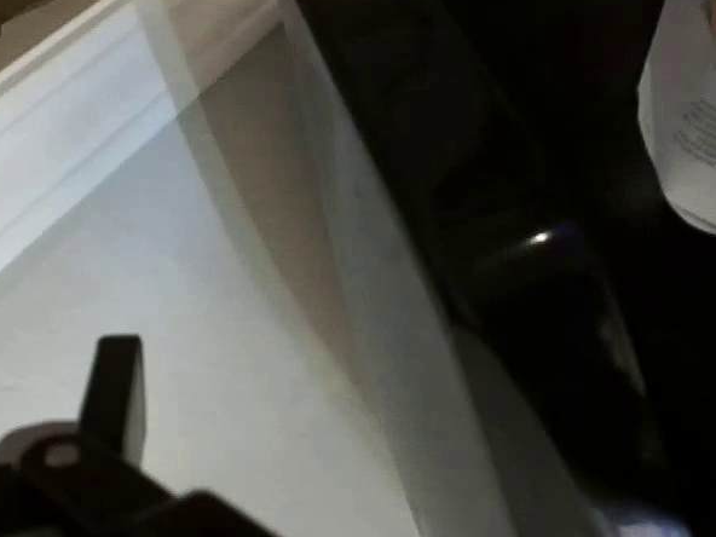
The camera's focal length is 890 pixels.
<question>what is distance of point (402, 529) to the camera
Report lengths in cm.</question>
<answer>57 centimetres</answer>
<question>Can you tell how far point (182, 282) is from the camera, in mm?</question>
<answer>421 millimetres</answer>
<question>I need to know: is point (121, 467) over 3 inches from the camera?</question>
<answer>Yes</answer>
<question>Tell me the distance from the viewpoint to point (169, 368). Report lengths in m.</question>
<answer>0.42 metres</answer>
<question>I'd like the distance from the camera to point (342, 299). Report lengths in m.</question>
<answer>0.52 metres</answer>
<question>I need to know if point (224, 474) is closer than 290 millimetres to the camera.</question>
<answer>No</answer>
